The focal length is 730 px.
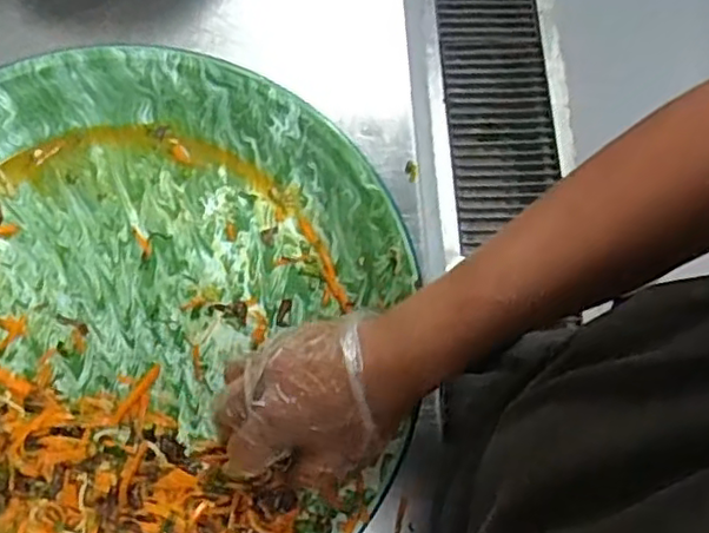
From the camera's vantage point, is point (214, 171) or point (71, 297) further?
point (214, 171)

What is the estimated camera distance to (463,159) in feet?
5.354

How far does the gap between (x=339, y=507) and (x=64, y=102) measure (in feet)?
1.244

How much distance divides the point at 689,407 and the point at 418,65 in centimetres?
153.6

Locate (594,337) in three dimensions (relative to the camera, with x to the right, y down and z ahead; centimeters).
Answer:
(10.7, 3.3, 34.9)

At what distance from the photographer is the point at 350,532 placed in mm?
456

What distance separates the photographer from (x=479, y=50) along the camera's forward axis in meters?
1.721

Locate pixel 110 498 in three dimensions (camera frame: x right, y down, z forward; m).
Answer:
(-0.163, 0.154, 0.459)

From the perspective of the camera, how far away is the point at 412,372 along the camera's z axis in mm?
431

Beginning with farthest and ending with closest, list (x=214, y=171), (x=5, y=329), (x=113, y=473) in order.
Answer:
(x=214, y=171) > (x=5, y=329) > (x=113, y=473)

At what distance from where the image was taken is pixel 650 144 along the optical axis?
0.428 metres

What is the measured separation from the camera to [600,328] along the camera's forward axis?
1.148 feet

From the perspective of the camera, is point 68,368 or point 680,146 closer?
point 680,146

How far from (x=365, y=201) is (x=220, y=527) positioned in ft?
0.828

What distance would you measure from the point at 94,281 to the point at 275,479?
20.1 cm

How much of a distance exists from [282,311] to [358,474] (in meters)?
0.133

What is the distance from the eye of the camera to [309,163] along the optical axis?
0.563 metres

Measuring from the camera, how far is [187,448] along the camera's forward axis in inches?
19.40

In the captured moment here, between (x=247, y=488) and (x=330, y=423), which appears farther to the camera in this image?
(x=247, y=488)

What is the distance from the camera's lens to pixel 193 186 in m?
0.567

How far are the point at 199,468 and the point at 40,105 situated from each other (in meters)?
0.315

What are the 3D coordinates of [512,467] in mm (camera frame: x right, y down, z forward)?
(75, 96, 355)

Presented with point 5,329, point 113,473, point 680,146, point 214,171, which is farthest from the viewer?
point 214,171
